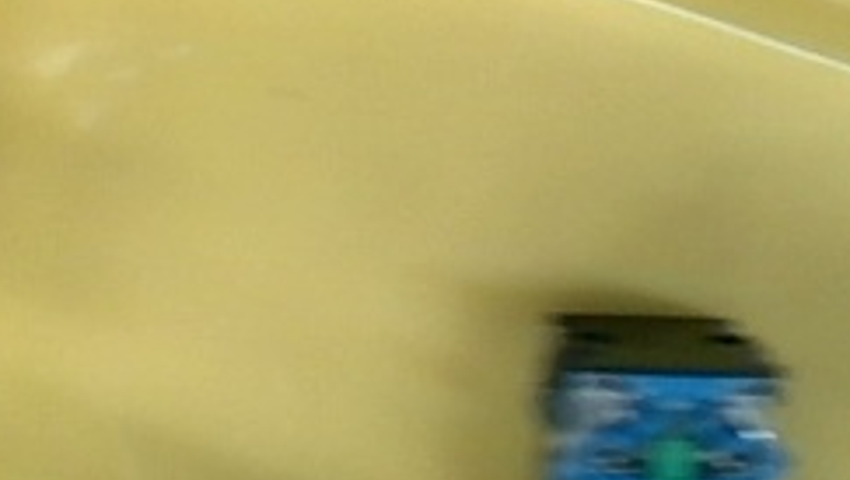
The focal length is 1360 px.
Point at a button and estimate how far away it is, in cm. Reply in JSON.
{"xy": [659, 457], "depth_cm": 21.9}
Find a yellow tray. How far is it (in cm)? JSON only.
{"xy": [166, 127], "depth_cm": 24.0}
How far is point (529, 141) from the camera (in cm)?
23.7
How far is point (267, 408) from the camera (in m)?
0.250
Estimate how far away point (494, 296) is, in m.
0.243
